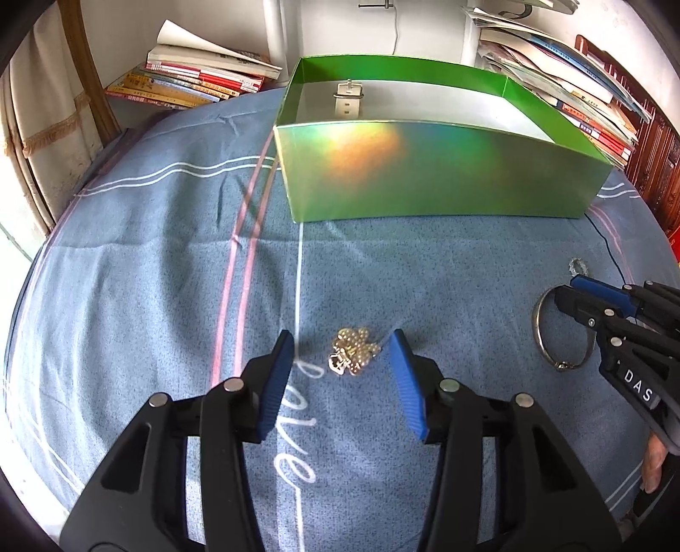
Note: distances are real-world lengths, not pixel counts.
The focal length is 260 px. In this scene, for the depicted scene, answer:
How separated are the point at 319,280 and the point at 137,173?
0.955 feet

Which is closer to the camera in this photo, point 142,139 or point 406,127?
point 406,127

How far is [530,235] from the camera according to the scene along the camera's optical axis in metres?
0.166

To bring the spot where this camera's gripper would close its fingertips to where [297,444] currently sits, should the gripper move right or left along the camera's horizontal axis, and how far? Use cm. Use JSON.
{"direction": "left", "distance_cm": 1.9}

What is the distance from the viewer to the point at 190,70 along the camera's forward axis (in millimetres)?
267

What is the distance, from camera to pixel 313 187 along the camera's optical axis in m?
0.148

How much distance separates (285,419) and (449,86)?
376mm

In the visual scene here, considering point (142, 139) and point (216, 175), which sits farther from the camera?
point (142, 139)

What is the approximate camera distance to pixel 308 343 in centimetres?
13.0

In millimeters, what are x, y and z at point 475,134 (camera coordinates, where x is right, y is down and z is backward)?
(75, -74, -116)

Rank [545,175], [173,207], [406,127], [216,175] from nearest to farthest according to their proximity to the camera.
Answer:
[406,127] < [545,175] < [173,207] < [216,175]

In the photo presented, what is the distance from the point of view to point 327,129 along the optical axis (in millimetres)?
116

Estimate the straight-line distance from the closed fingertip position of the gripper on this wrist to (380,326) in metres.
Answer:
0.022

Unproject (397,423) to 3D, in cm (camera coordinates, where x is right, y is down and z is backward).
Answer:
(2.7, 7.3, -10.6)

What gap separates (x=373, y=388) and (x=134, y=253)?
20.7cm

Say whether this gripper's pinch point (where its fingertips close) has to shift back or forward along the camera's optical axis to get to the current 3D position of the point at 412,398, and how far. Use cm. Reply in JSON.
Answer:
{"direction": "back", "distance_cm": 5.3}

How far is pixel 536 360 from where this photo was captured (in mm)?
115

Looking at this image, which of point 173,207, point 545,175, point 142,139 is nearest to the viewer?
point 545,175

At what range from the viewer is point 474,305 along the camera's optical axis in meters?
0.138

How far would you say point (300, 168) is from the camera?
0.445 ft

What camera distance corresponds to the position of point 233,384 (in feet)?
0.244

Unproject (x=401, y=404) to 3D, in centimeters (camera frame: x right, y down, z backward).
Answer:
(3.0, 6.5, -11.1)

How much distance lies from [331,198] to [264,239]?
5.1 cm

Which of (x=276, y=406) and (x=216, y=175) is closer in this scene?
(x=276, y=406)

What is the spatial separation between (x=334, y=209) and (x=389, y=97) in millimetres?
213

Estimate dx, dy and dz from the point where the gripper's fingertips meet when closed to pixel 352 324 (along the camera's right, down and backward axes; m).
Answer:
(0.007, -0.006, -0.004)
